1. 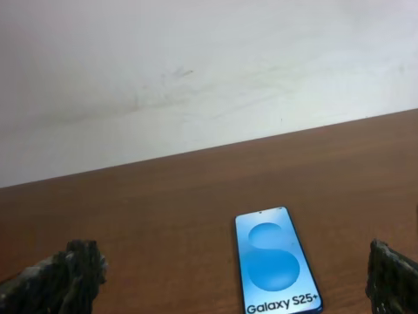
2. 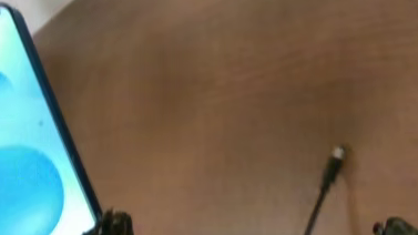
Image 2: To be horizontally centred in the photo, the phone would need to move right.
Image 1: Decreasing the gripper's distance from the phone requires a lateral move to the right.
